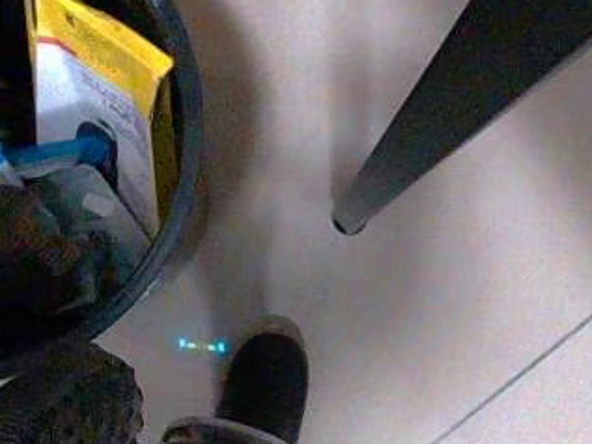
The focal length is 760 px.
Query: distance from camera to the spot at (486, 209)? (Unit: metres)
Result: 0.596 metres
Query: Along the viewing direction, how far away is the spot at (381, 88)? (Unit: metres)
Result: 0.607 metres
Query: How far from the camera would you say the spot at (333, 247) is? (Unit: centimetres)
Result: 59.8 centimetres
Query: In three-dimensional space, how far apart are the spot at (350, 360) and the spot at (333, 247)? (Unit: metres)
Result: 0.091 metres
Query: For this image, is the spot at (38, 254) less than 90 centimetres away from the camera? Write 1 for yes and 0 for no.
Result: 1
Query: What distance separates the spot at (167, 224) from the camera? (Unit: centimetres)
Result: 43.6 centimetres
